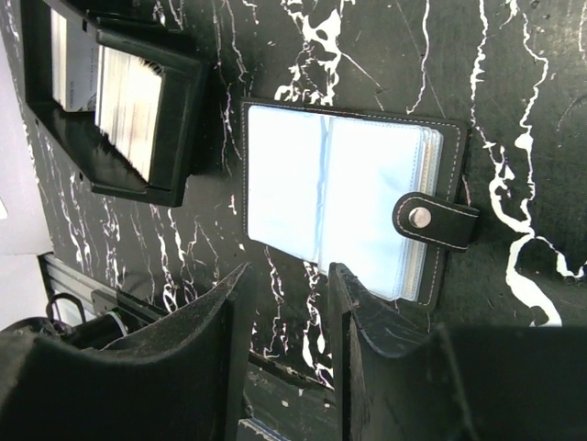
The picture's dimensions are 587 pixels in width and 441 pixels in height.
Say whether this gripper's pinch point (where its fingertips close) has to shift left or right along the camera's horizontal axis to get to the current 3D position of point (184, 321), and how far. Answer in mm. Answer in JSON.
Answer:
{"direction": "left", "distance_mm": 23}

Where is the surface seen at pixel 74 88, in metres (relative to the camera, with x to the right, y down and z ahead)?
(-0.194, -0.117, 0.360)

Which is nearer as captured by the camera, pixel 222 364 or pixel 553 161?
pixel 222 364

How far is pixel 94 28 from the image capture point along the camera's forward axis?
272 millimetres

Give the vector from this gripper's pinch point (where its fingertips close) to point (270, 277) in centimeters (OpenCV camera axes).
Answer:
(-1.7, 2.5, 16.1)

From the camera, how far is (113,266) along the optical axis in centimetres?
52.6

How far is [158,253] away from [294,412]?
21.6cm

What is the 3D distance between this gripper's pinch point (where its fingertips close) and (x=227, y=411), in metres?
0.059

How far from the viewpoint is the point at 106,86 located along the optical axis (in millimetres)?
327

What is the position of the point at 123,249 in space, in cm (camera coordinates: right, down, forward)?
(-20.5, 3.5, 48.8)

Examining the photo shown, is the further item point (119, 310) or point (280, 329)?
point (119, 310)

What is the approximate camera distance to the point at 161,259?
1.402 ft

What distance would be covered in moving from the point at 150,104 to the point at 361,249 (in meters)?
0.184

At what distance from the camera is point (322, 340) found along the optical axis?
11.27 inches

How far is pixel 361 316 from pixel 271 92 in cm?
20.9

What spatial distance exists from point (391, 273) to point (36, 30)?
350mm

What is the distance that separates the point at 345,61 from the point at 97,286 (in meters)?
0.515

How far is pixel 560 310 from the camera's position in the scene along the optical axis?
0.175 m

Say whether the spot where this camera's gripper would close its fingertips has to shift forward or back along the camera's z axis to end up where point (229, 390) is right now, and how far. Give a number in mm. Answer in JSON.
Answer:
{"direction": "back", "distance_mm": 45}

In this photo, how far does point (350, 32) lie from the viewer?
0.217 meters

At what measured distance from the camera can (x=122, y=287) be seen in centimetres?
51.9

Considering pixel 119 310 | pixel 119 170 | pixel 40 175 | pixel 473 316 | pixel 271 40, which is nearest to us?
pixel 473 316

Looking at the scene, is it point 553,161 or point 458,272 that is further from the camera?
point 458,272

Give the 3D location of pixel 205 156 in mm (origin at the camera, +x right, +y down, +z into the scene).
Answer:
(-72, -52, 332)

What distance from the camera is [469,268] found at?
20.0 cm

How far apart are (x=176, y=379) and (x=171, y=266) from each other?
369 mm

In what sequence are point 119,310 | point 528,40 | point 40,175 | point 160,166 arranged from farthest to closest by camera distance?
1. point 40,175
2. point 119,310
3. point 160,166
4. point 528,40
